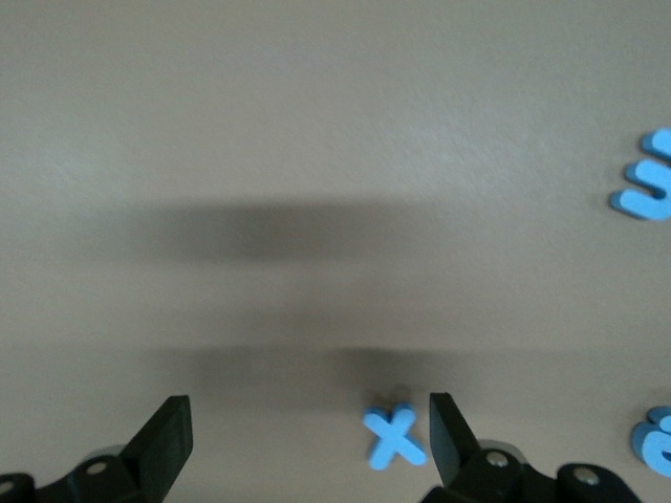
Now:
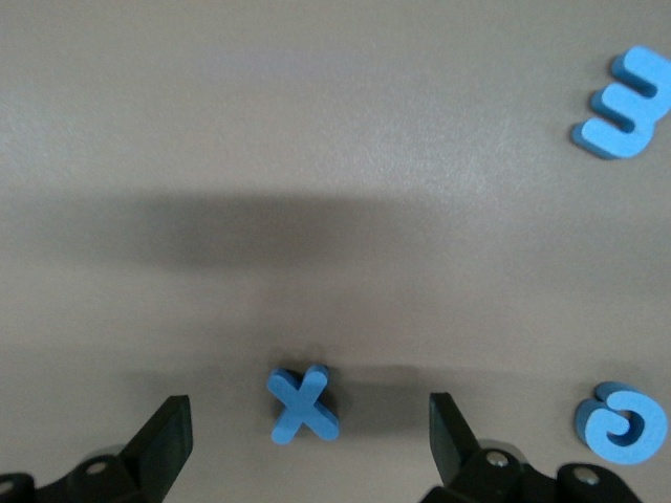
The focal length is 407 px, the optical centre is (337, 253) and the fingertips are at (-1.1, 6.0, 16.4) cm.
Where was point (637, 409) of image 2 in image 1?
out of view
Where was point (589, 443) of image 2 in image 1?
[646, 460]
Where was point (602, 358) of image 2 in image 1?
[651, 386]
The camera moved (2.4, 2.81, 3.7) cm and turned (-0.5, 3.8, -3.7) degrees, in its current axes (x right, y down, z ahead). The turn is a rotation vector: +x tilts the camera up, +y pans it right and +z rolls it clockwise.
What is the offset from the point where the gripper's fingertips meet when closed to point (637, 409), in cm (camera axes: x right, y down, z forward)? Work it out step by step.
Match in image 1: out of view, so can't triangulate
Estimated depth ~ 16.2 cm
Right of the camera ~ 12.1 cm
Down from the camera ~ 6.3 cm
From the fingertips = (right, down, depth) - fingertips = (12.1, 6.3, 16.2) - (-1.1, 6.0, 16.4) = (13.2, 0.3, -0.2) cm
Between the fingers? no
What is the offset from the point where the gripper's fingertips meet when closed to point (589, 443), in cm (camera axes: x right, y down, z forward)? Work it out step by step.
Match in image 1: (646, 460)
Lens distortion: small
Corrected for the turn = (646, 460) rotated by (0.5, -3.8, 3.7) degrees = (591, 464)
Parallax in y = 464 - 443 = 21 px
Pixels from centre = 464 - 253 = 211 px
Depth = (focal length * move down - pixels from centre * move ahead) / parallax = (407 * 2.81 - 211 * 3.7) / 21 = (1143.67 - 780.7) / 21 = 362.97 / 21 = 17.3 cm
Right of the camera ~ 10.8 cm
Down from the camera ~ 8.2 cm
From the fingertips = (right, down, depth) - fingertips = (10.8, 8.2, 17.3) - (-1.1, 6.0, 16.4) = (11.9, 2.2, 0.9) cm
Between the fingers? no
